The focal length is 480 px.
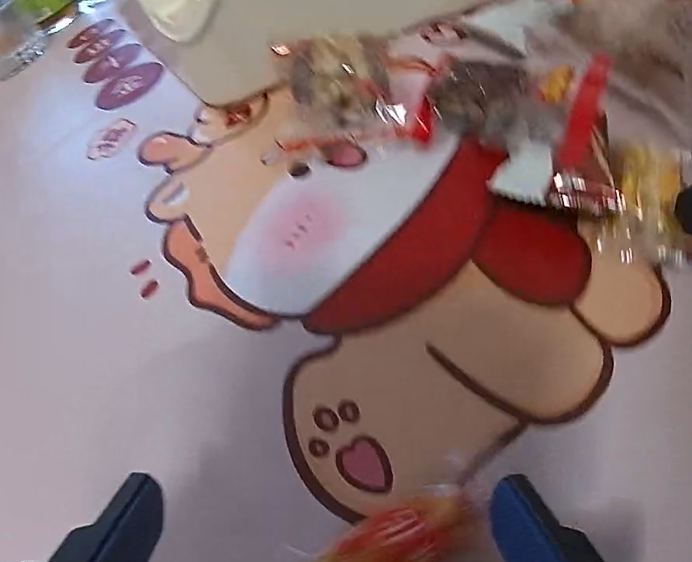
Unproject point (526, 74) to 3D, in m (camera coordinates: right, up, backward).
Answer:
(0.081, 0.095, -0.190)

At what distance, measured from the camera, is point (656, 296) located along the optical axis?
15.8cm

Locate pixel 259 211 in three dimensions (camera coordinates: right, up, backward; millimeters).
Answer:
(-38, 32, -209)

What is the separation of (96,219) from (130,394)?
0.363ft

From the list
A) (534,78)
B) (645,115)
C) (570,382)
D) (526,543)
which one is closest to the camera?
(526,543)

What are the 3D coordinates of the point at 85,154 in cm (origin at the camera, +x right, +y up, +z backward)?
(-16.5, 8.7, -26.8)

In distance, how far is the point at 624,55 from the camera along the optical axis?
189mm

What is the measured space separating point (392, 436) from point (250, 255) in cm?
9.5

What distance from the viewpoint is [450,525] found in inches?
4.50

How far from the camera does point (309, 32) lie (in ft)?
0.786

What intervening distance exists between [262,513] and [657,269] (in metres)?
0.176

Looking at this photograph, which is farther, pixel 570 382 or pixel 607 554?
pixel 570 382

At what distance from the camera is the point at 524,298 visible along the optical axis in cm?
16.6

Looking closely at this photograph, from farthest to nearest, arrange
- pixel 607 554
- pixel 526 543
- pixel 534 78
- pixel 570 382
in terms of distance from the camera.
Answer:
pixel 534 78 → pixel 570 382 → pixel 607 554 → pixel 526 543

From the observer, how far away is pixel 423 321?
16.7 cm

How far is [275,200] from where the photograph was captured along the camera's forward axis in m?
0.210

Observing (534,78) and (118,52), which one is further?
(118,52)

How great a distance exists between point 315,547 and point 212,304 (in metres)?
0.102

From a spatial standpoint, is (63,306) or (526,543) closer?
(526,543)

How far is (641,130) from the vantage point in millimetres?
208

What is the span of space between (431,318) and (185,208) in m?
0.128

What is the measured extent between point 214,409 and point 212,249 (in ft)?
0.238

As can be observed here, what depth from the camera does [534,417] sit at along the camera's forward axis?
14.2 cm
